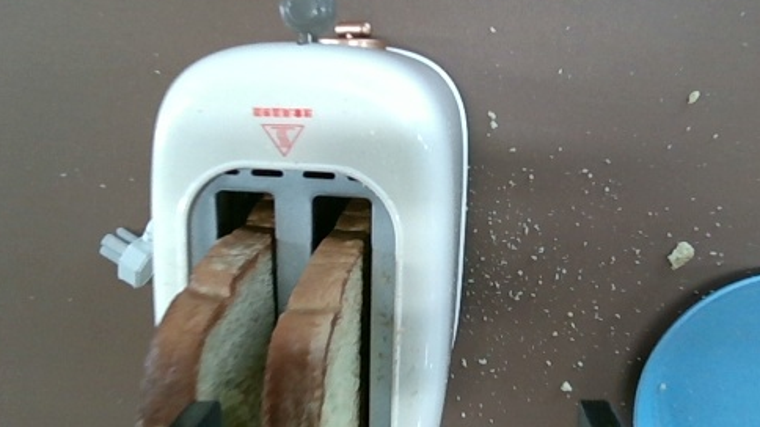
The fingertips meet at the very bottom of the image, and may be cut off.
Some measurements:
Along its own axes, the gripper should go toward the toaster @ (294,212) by 5.1cm to the left and 4.2cm up.
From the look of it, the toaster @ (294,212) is 25.6cm from the camera.
